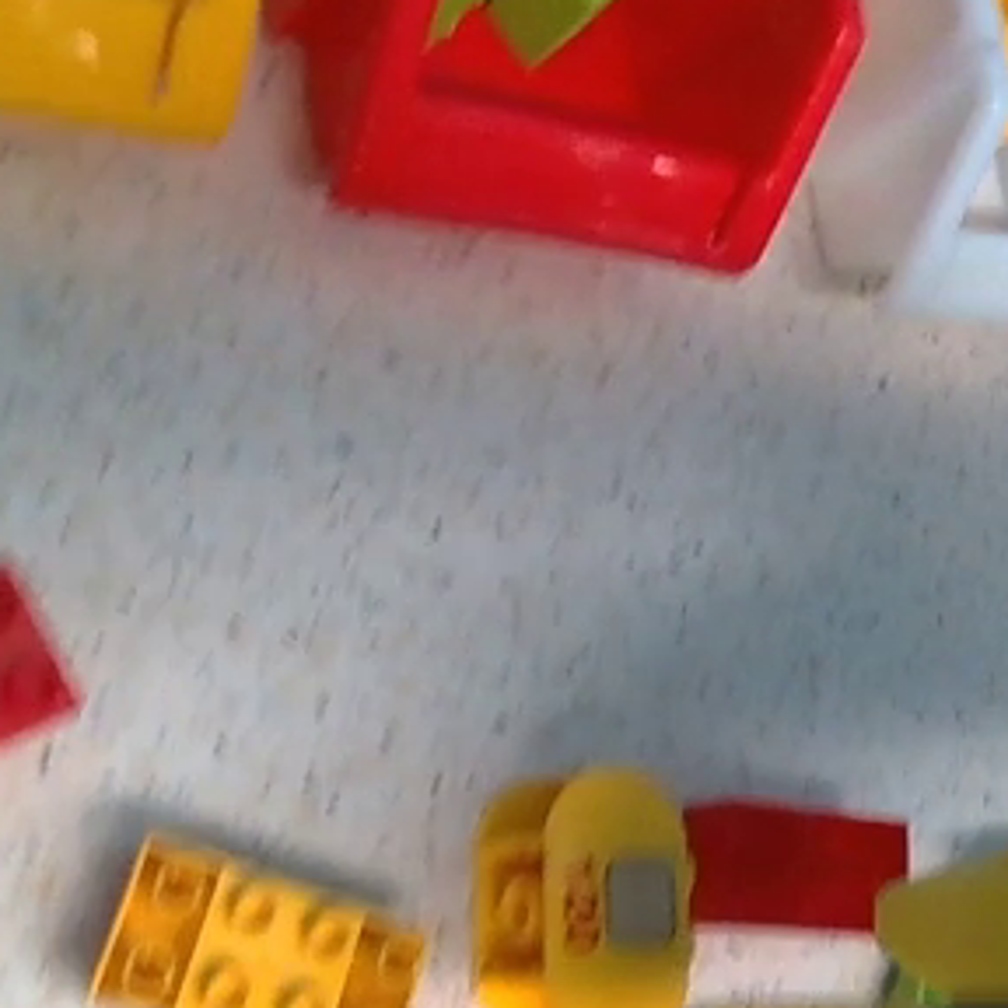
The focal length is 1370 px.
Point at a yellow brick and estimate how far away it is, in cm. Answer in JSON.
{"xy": [260, 950], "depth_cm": 26.3}
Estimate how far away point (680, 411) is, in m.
0.38
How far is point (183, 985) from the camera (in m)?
0.25
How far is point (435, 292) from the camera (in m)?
0.34
